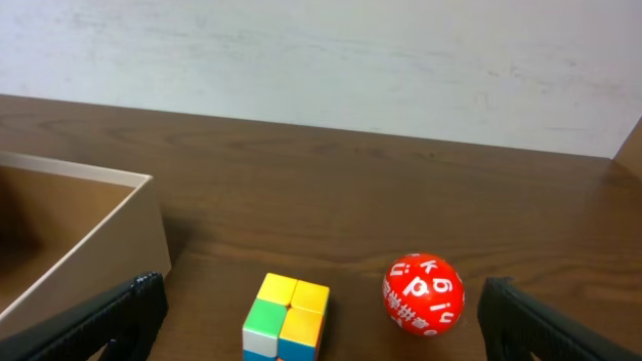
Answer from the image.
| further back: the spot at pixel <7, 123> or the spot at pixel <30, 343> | The spot at pixel <7, 123> |
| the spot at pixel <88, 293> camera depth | 8 inches |
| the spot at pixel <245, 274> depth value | 12 inches |
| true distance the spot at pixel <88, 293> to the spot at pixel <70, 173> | 4 inches |
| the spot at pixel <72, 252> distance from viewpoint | 7 inches |
